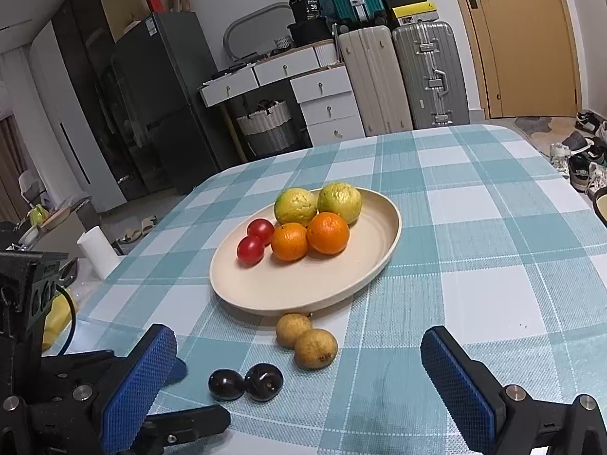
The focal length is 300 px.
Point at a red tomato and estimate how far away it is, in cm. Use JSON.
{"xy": [250, 246], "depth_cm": 31.0}
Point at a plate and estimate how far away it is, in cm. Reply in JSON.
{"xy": [269, 288], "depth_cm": 27.8}
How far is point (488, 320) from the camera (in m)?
0.175
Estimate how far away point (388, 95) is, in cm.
146.9
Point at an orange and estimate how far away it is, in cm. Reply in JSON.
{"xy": [326, 231], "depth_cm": 27.2}
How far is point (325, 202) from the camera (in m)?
0.301
